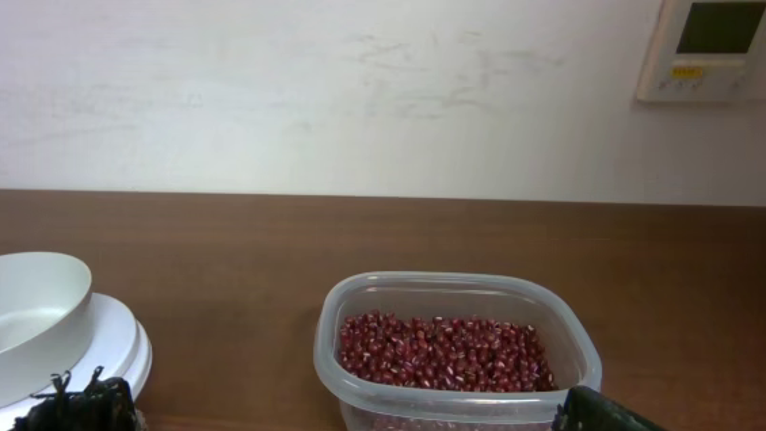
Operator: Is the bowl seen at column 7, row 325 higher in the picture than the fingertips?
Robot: Yes.
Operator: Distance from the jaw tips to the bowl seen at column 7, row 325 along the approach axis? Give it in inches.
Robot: 7.3 in.
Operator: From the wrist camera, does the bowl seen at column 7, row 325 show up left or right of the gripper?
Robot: Left.
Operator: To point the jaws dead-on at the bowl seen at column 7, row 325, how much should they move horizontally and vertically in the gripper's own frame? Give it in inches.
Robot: Left 9.8 in; down 4.4 in.
